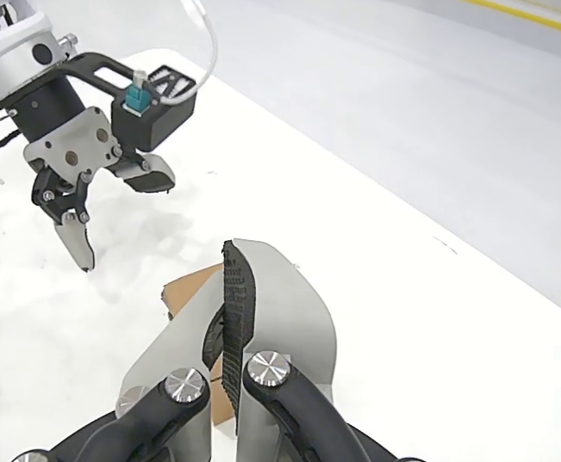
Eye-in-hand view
Let me know the depth of the spot at pixel [196, 264]. Report lengths in m. A rough figure will do. Reply in plain English. The camera is 0.41 meters from the spot at pixel [196, 264].
Is the spot at pixel [324, 243] out past 0.6 meters from the camera? No.
depth check: the spot at pixel [497, 447] beyond the spot at pixel [513, 118]? No.
Straight-line distance, the spot at pixel [470, 302] to the spot at pixel [196, 264] (m)? A rough figure will do. Reply in plain English. Roughly 0.26 meters.
